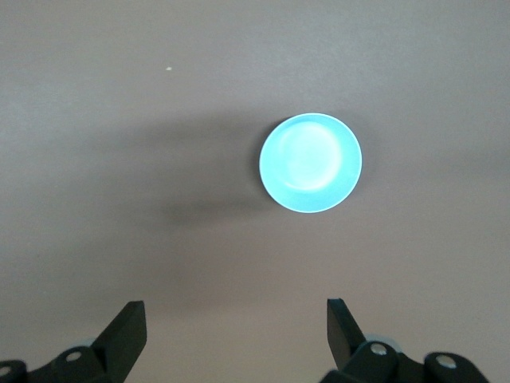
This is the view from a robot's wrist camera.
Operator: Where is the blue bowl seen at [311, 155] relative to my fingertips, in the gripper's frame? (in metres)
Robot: Right 0.08 meters, up 0.08 meters, forward 0.25 meters.
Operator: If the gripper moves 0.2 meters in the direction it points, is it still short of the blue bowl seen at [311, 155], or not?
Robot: Yes.
